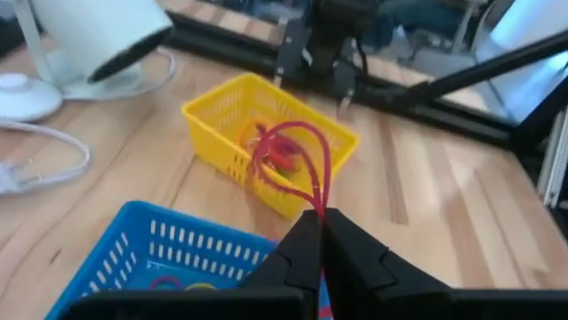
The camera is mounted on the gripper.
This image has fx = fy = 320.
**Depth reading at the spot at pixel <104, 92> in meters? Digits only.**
0.364

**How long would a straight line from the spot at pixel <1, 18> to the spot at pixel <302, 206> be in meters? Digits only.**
0.394

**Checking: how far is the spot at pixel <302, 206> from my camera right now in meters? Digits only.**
0.296

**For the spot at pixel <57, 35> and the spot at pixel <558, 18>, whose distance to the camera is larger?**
spot at pixel <558, 18>

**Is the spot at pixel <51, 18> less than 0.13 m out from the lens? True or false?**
false

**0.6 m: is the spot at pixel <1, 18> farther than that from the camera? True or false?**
false

